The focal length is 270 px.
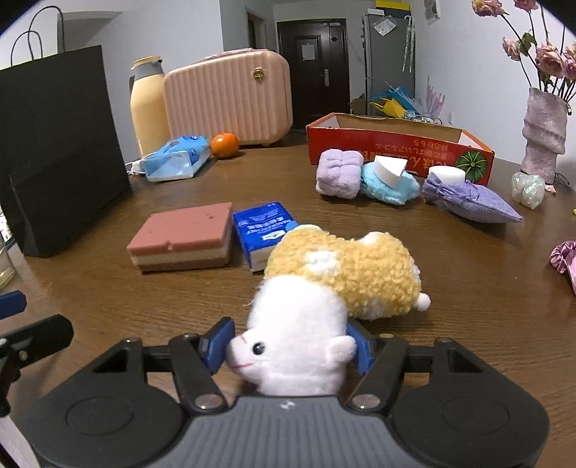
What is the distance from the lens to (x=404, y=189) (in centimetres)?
29.7

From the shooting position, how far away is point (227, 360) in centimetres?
10.8

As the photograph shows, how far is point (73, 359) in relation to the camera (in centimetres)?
15.8

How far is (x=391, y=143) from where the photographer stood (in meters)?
0.38

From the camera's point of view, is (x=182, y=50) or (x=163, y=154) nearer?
(x=163, y=154)

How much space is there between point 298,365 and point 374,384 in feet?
0.15

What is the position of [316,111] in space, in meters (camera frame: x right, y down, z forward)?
(0.489, -2.645, 4.255)

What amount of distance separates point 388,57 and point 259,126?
2.73 meters

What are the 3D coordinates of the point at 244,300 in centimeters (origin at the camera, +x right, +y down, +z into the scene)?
(-3.4, 3.1, 20.7)

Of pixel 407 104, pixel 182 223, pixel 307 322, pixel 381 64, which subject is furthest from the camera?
pixel 381 64

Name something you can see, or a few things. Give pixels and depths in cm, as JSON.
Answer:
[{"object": "three-layer pink-and-cream sponge block", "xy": [180, 241], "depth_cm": 22.4}, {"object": "brown wood-grain table", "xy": [450, 252], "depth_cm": 23.5}, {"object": "blue paper-tissue packet", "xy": [259, 230], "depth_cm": 23.8}]

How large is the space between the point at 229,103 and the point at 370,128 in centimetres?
33.4

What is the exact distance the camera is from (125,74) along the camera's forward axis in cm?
223.0

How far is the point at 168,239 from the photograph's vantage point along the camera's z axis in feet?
0.75

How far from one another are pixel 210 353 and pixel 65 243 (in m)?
0.41

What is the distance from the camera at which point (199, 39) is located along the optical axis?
1.96m

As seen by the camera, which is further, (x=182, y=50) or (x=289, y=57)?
(x=289, y=57)

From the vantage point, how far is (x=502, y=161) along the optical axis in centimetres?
52.5
